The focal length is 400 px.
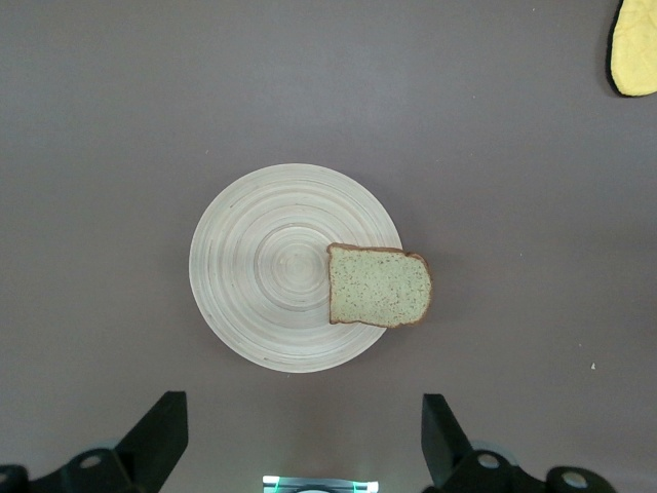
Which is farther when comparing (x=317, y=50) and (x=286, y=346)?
(x=286, y=346)

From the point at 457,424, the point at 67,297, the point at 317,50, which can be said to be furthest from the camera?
the point at 67,297

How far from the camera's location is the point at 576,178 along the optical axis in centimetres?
55.7

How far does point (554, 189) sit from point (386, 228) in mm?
250

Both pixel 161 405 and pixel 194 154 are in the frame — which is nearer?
pixel 161 405

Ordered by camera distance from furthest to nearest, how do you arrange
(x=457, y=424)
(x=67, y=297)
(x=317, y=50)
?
(x=67, y=297) → (x=317, y=50) → (x=457, y=424)

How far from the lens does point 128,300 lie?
0.599 m

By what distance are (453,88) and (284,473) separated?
0.657 m

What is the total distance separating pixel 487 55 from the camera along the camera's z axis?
0.522 m

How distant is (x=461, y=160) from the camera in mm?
553

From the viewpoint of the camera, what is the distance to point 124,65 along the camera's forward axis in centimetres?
52.4

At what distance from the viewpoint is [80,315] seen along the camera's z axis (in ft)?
1.980

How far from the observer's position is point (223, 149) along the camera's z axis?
0.550 m

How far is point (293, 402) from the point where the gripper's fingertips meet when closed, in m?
0.510

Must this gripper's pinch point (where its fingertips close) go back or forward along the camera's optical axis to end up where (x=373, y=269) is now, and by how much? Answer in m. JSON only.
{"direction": "forward", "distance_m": 0.372}

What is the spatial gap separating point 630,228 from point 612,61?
0.233 m

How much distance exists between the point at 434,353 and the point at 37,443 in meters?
0.667

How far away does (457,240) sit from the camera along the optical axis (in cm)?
57.9

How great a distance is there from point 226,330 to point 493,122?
47.2 centimetres

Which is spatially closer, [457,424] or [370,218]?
[457,424]

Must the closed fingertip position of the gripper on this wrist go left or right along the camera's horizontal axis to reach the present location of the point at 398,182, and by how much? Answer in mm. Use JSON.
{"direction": "right", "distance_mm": 105}

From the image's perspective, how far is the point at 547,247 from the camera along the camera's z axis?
580mm

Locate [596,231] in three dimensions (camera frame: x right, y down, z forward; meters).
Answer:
(0.386, -0.028, 0.574)

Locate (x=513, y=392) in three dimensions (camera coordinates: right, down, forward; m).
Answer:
(0.292, 0.227, 0.634)

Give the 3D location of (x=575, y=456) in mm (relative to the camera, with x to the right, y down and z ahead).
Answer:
(408, 344, 660)

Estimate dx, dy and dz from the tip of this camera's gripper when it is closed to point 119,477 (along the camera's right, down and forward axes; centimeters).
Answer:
(-4.2, -0.7, -6.8)

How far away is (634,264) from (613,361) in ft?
0.517
